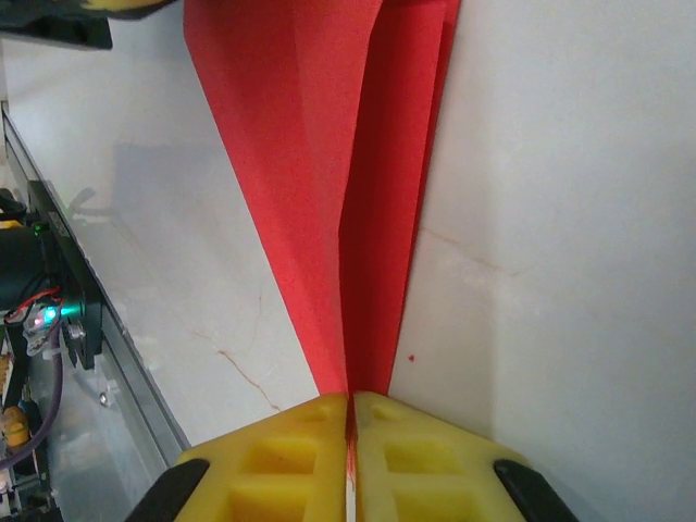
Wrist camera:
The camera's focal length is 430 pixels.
* **more remote of pixel (271, 26) and pixel (448, 252):** pixel (271, 26)
* **sensor-to-pixel (407, 436) distance (cm):** 7.1
* **pixel (293, 475) observed depth (cm):** 6.0
* **distance from pixel (509, 156) to pixel (271, 26) (cm):** 6.9
* **Euclidean pixel (407, 436)–pixel (448, 252) (cm):** 3.2
* **nearer to lens (pixel (243, 398) / pixel (509, 156)):** pixel (509, 156)
* **pixel (507, 266) observed depth (cm):** 6.8
